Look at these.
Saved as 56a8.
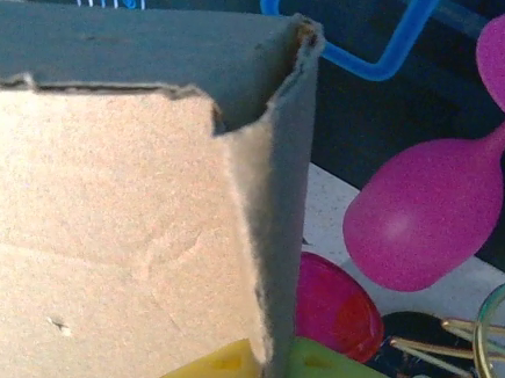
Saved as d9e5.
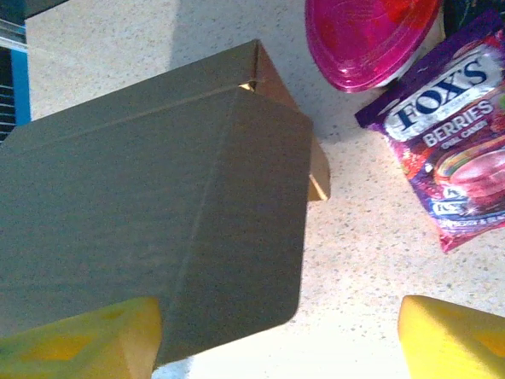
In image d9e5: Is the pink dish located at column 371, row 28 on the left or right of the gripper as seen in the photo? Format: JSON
{"result": "right"}
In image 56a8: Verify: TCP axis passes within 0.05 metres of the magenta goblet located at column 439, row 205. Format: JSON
{"result": false}
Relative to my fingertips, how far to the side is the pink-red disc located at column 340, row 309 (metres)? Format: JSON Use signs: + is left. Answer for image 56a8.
{"left_m": -0.052}
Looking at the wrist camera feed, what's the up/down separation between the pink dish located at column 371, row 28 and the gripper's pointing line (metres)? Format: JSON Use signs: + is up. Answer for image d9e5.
{"up_m": 0.070}
